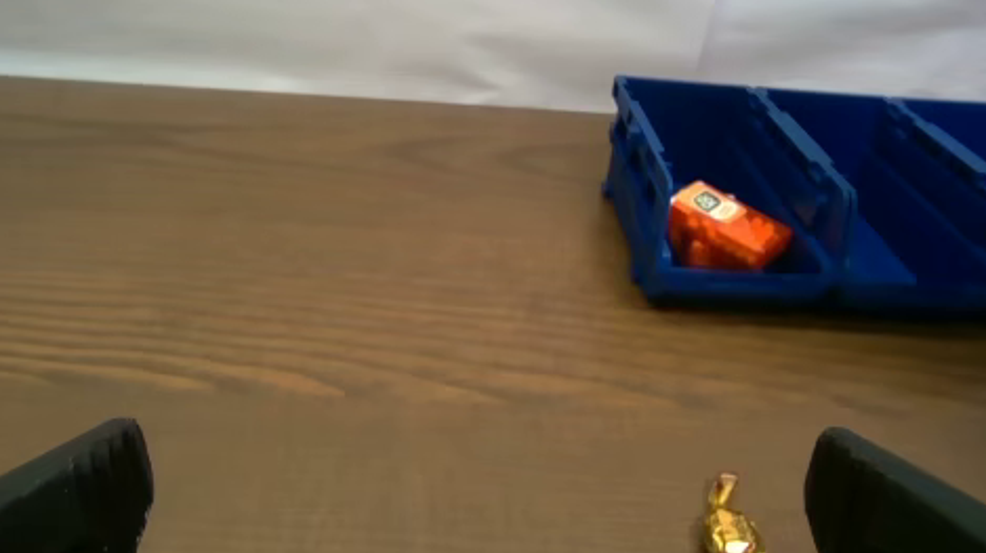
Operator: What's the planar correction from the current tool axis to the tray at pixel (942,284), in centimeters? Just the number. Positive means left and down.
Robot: [-24.5, 12.4]
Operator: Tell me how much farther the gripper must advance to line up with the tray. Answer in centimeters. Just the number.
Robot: 25.9
